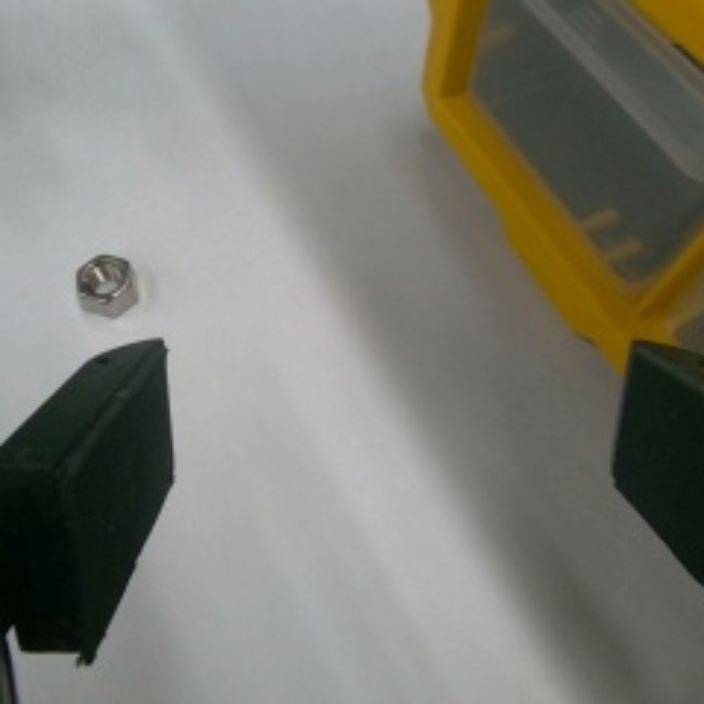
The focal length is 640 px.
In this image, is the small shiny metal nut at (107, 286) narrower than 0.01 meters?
nope
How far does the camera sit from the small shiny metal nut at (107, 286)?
0.251 meters
